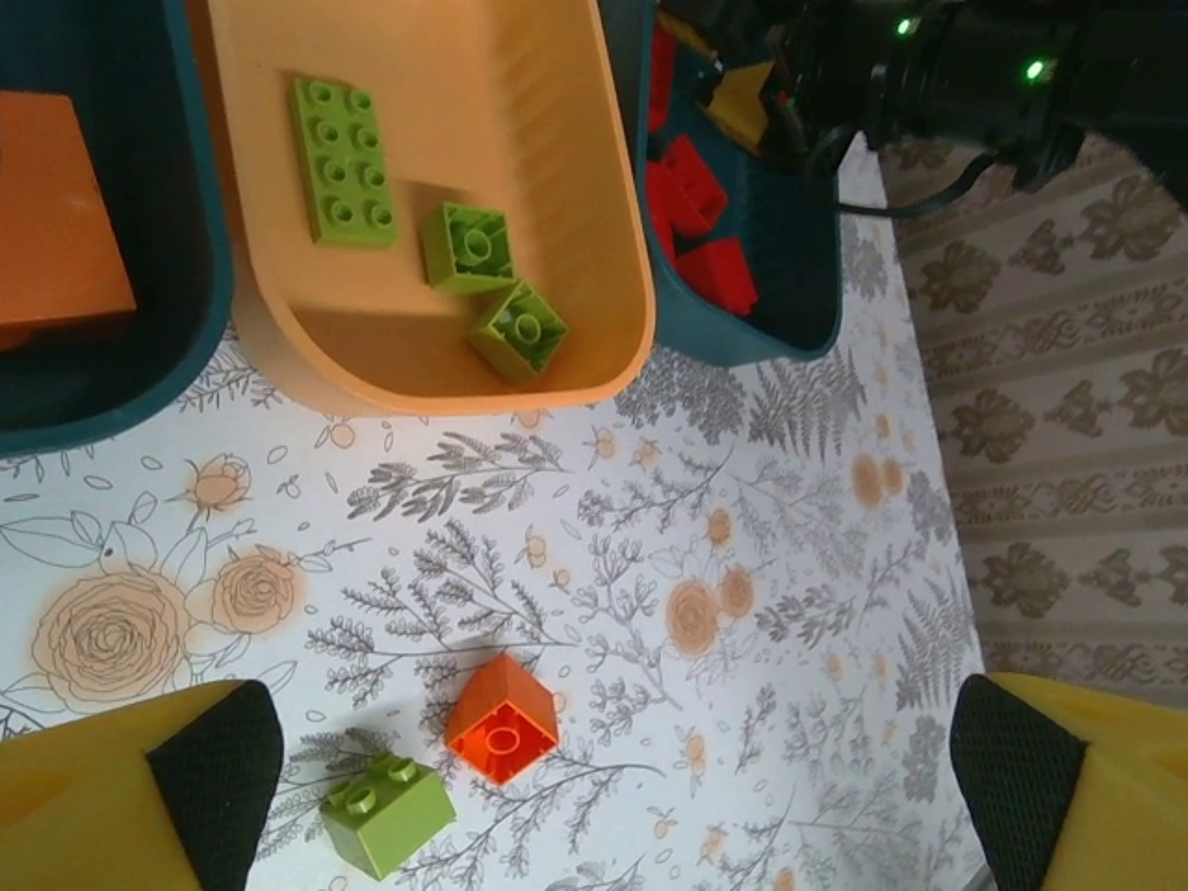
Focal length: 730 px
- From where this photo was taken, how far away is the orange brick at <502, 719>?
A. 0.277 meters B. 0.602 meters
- A.
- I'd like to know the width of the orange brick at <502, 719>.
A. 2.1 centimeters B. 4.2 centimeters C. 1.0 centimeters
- B.
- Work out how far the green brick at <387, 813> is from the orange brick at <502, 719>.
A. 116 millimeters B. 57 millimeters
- B.
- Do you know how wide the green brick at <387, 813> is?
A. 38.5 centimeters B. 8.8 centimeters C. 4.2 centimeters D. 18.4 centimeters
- C.
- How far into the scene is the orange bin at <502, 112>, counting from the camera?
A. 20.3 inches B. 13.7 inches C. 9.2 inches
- B.
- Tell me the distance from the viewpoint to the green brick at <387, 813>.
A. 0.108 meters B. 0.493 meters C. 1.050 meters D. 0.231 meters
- D.
